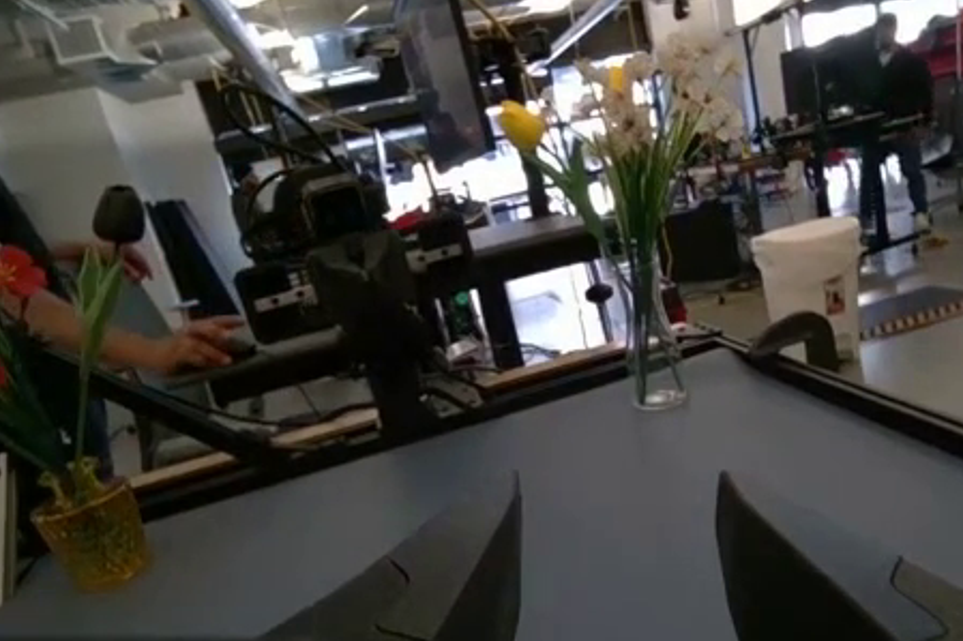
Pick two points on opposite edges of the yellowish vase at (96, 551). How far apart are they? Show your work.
Physical size ≈ 7.0 cm
Edges: (83, 507), (108, 587)
Apparent size = √((108 − 83)² + (587 − 507)²) = 84 px
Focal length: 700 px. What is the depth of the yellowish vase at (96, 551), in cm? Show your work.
Depth = focal length × physical size / apparent size = 700 × 7.0 / 84 = 58.3 cm
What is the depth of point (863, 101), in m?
4.151
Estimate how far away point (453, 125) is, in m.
1.289
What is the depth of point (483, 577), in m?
0.073
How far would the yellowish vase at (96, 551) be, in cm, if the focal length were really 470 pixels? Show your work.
Depth = focal length × physical size / apparent size = 470 × 7.0 / 84 = 39.2 cm
